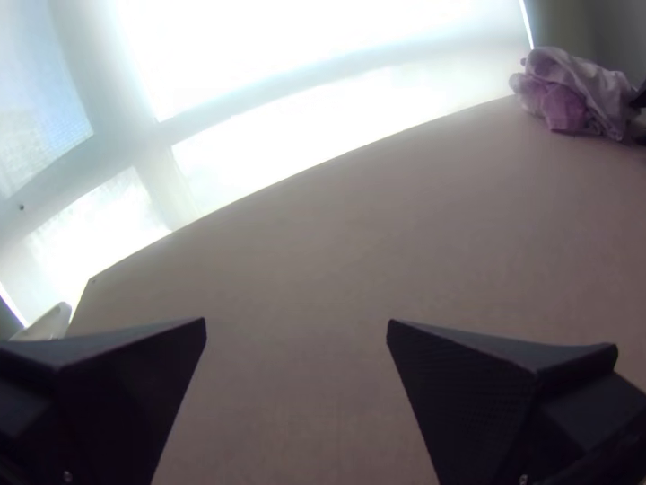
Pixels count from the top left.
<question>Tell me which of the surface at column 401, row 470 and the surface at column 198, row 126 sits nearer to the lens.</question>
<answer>Should be the surface at column 401, row 470.</answer>
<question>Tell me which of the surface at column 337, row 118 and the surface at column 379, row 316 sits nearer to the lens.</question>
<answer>Should be the surface at column 379, row 316.</answer>
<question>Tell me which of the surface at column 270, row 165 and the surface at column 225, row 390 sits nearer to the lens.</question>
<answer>Should be the surface at column 225, row 390.</answer>
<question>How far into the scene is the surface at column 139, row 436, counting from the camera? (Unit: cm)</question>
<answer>5.7 centimetres, roughly.</answer>
